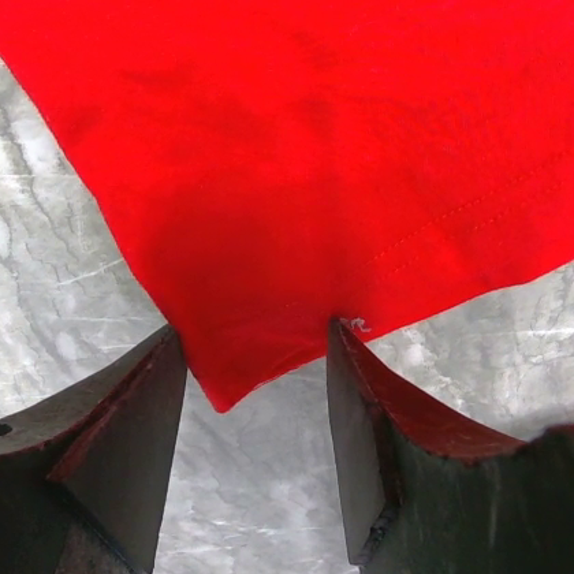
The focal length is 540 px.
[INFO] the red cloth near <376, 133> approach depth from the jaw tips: 2.1 cm
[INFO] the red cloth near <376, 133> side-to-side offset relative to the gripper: 2.9 cm right
